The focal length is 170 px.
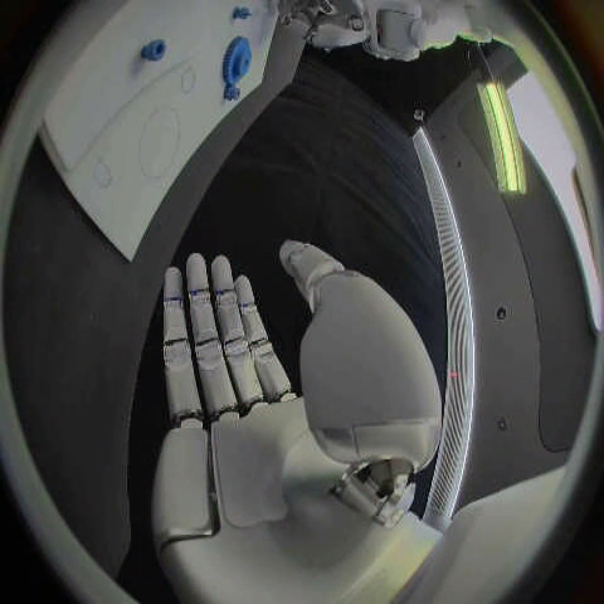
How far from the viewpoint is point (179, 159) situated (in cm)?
15.4
